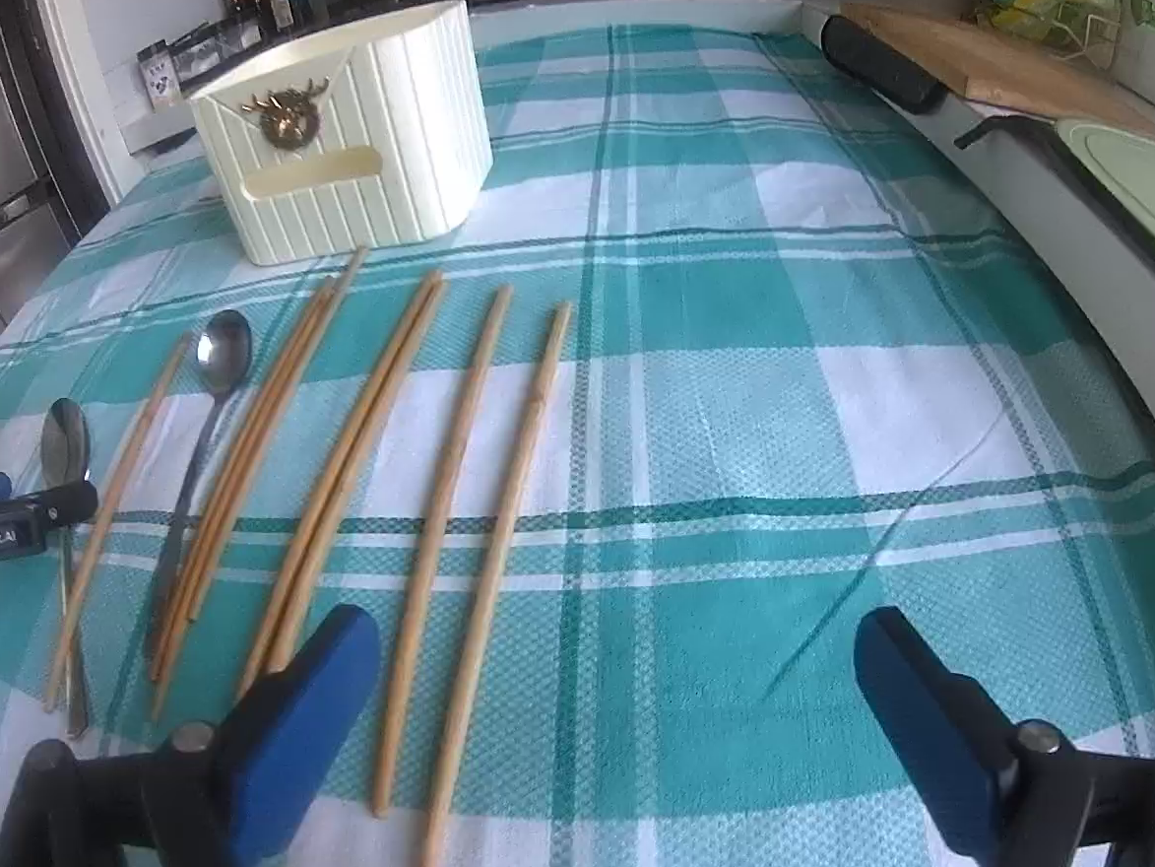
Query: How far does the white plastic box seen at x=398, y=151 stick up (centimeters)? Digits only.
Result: 12.1
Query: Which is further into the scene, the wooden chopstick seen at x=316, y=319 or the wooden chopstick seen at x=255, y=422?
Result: wooden chopstick seen at x=316, y=319
